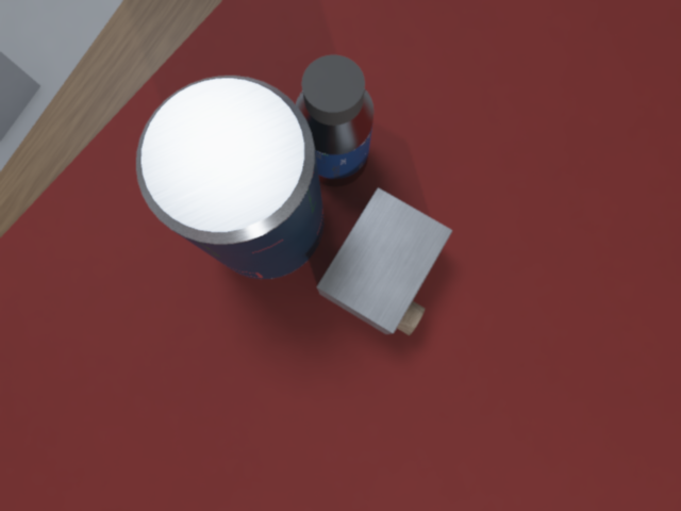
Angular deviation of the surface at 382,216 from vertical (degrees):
90
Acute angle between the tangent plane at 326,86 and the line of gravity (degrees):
90
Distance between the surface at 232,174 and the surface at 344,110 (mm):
65
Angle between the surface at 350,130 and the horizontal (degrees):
65
